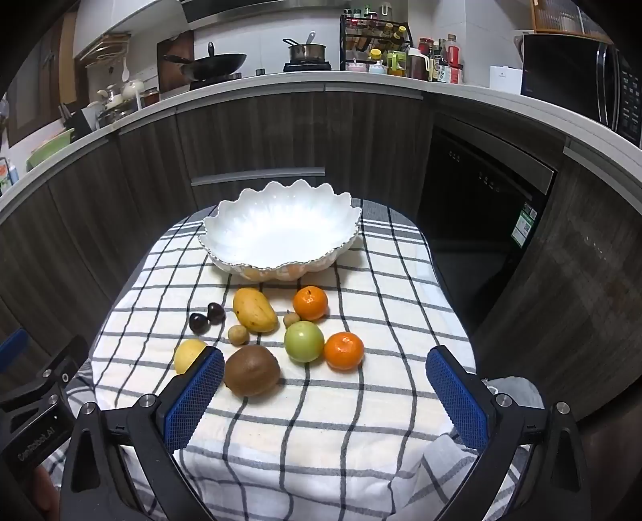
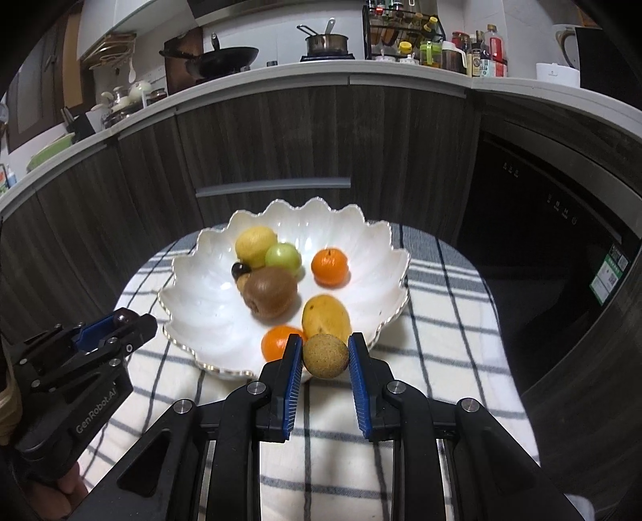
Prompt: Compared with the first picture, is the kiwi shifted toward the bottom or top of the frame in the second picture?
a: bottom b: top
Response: b

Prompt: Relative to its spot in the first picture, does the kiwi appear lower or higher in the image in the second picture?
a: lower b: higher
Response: b

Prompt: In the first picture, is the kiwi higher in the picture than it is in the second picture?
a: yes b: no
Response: b

